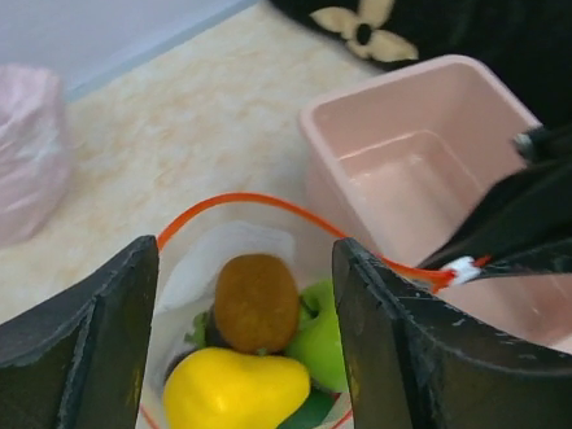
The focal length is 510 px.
sideways move needed to align with the green apple at (x=315, y=346)? Tell me briefly.
About 0.046 metres right.

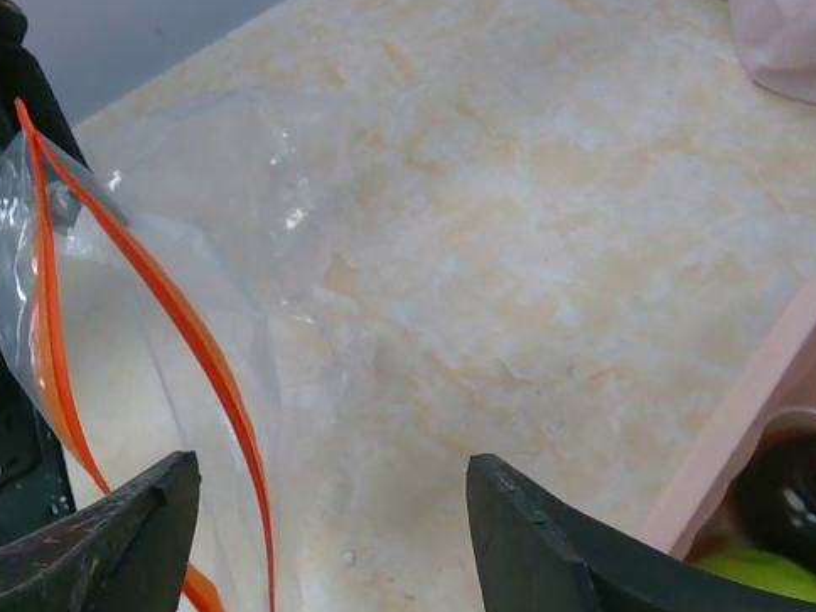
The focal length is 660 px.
sideways move needed to align with the green apple at (x=773, y=572)? Tell me briefly.
About 0.181 metres right.

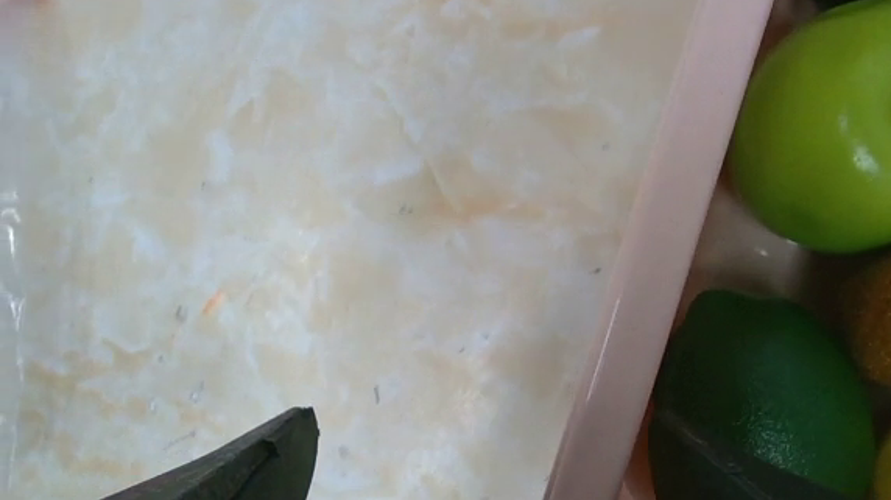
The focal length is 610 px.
sideways move needed to align with the green apple at (x=866, y=126)? Tell me briefly.
About 0.104 metres right.

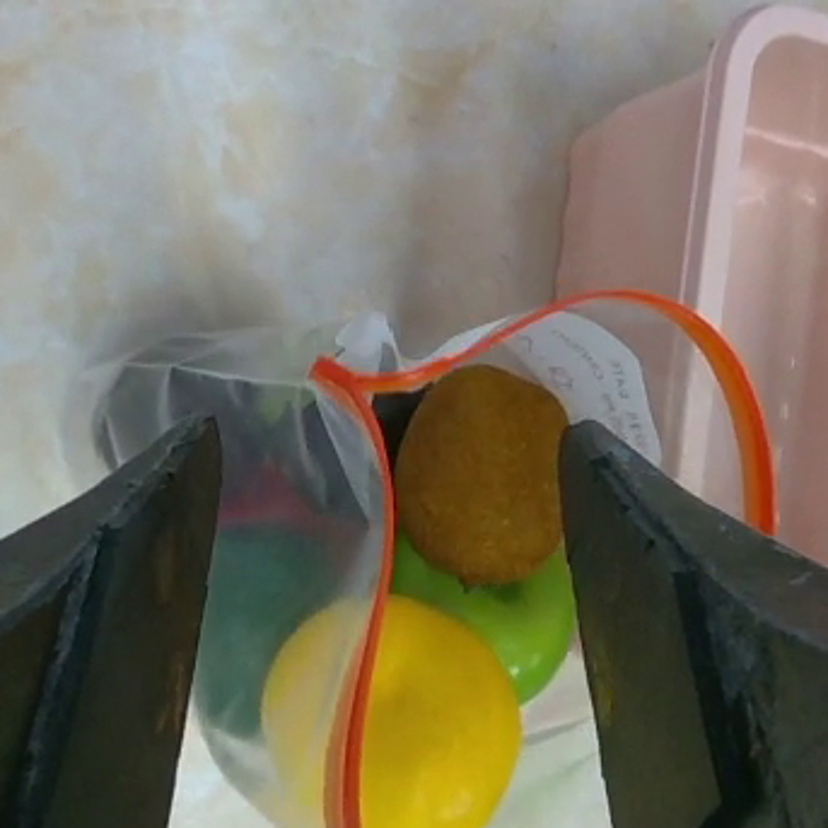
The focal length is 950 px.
sideways move needed to align with the yellow fruit at (x=440, y=722)? Tell me briefly.
About 0.014 metres right.

